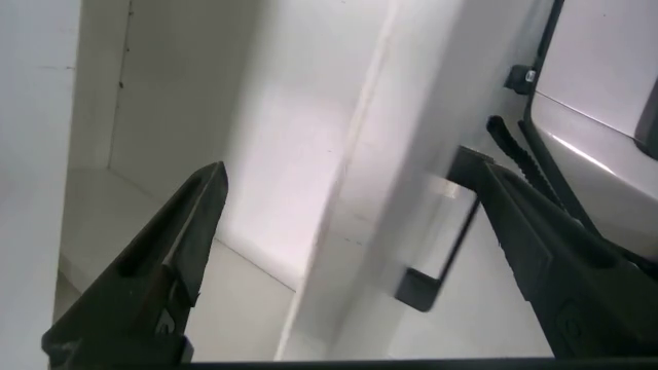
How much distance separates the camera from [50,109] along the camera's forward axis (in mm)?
147

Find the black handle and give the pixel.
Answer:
(418, 290)

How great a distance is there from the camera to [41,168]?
0.15 meters

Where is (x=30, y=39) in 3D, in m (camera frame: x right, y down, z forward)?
(-0.116, -0.058, 0.133)

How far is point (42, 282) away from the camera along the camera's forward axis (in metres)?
0.17

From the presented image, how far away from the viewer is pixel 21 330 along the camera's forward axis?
17.3cm

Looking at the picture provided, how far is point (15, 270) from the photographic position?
0.16 m

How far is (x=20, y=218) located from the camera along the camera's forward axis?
0.15 metres

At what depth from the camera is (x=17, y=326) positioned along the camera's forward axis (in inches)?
6.71

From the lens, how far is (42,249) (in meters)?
0.17
